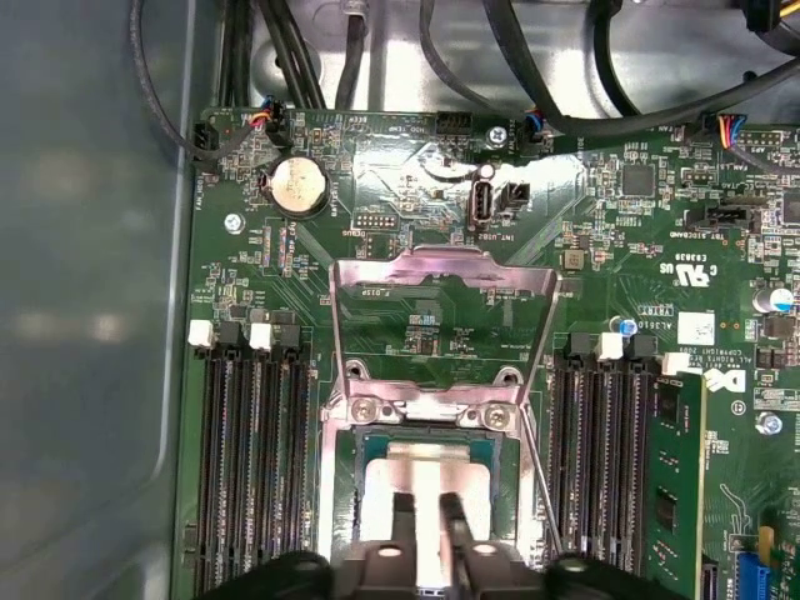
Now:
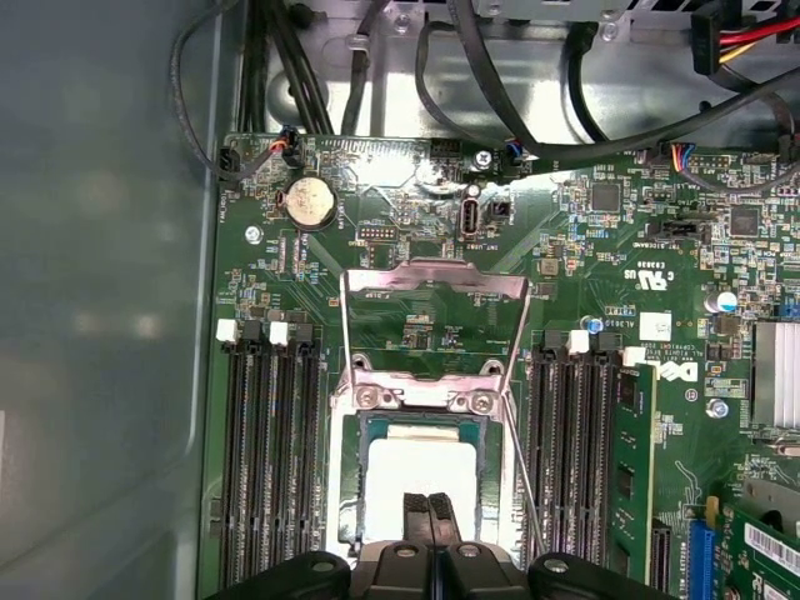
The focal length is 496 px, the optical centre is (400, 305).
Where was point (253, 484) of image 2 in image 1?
[232, 509]
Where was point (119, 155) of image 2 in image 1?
[56, 119]
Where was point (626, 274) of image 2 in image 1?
[662, 268]
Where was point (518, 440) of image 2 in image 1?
[538, 460]
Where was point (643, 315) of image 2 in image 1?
[681, 315]
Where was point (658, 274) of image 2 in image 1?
[699, 268]
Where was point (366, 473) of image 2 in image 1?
[363, 497]
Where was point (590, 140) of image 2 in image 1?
[619, 115]
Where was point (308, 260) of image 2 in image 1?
[296, 252]
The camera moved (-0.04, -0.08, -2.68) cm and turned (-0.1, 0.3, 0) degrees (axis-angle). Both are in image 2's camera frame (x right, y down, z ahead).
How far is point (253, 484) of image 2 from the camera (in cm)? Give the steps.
Same point in image 1: (232, 509)
Lens distortion: small
Without the rotation = (232, 509) rotated by (0.1, -0.3, 0) degrees = (229, 508)
Shift in x = 229 - 253 = -24 px
Pixels from centre = 229 - 400 = -171 px
Depth = (focal length * move right - pixels from centre * move ahead) / shift = (496 * (-0.04) - (-171) * (-2.68)) / (-24) = (-19.84 - 458.28) / (-24) = -478.12 / (-24) = 19.9 cm
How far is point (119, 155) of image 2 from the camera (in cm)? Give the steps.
Same point in image 1: (56, 119)
Lens distortion: small
Without the rotation = (56, 119) rotated by (0.1, -0.3, 0) degrees = (52, 117)
Shift in x = 52 - 119 = -67 px
Pixels from centre = 52 - 400 = -348 px
Depth = (focal length * move right - pixels from centre * move ahead) / shift = (496 * (-0.04) - (-348) * (-2.68)) / (-67) = (-19.84 - 932.64) / (-67) = -952.48 / (-67) = 14.2 cm
